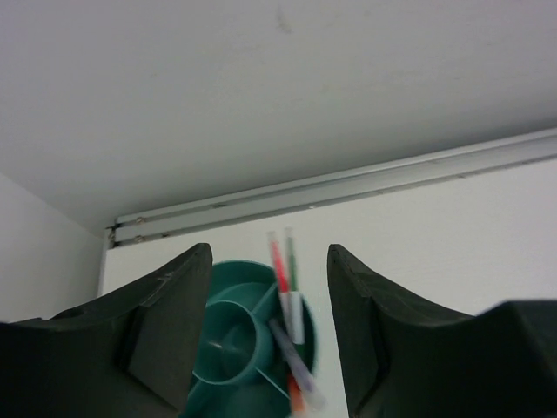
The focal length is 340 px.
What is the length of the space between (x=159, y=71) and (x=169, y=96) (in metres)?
0.029

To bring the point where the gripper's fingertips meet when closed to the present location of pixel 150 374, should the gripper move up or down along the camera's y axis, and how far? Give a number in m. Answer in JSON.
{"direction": "down", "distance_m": 0.022}

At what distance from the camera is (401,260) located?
1.253ft

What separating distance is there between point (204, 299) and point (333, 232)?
29.0 cm

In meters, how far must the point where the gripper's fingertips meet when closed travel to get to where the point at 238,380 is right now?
0.145

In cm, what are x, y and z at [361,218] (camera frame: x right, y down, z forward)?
(9.8, 0.6, 41.3)

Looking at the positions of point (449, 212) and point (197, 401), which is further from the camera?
point (449, 212)

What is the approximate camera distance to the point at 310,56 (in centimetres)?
33.2

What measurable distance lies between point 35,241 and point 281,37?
0.398 m

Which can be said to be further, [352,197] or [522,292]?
[352,197]

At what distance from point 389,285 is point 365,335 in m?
0.019

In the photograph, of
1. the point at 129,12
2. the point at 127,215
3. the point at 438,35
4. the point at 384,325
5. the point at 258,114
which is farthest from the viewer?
the point at 127,215

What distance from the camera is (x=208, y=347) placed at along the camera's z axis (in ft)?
0.946

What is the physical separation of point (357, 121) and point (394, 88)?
2.28 inches

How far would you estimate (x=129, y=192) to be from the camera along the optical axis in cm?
47.4

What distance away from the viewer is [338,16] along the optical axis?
0.299 metres

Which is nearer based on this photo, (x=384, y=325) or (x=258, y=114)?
(x=384, y=325)

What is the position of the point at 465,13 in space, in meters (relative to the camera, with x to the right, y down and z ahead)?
(0.171, -0.186, 0.312)

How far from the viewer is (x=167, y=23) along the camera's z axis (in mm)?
286

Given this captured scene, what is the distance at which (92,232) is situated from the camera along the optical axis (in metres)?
0.548

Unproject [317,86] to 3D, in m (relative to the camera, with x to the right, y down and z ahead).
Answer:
(0.039, -0.136, 0.365)

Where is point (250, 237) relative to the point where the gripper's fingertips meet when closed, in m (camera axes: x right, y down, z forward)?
(-0.032, 0.013, 0.277)

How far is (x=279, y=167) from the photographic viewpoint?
18.55 inches

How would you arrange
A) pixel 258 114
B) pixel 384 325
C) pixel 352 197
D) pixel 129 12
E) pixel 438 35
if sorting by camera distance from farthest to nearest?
1. pixel 352 197
2. pixel 258 114
3. pixel 438 35
4. pixel 129 12
5. pixel 384 325

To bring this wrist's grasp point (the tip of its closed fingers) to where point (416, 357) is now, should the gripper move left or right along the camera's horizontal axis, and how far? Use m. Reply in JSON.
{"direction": "right", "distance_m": 0.027}

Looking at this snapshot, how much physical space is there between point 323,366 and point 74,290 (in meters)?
0.375

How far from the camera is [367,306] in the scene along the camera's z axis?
0.080 metres
